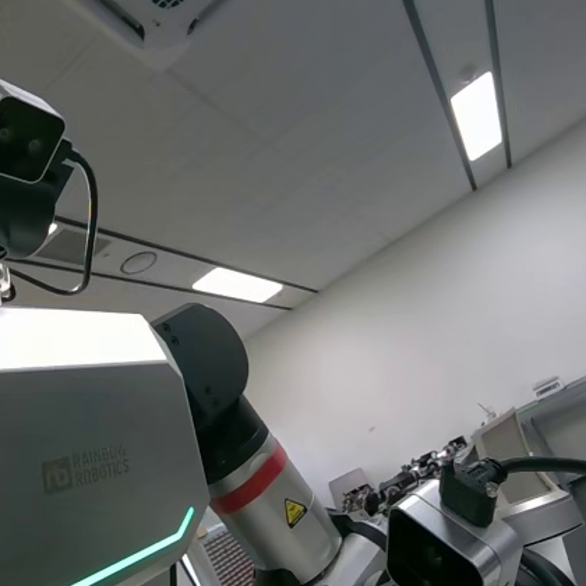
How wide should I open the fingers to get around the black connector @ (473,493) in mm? 20 mm
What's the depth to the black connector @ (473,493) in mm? 180 mm
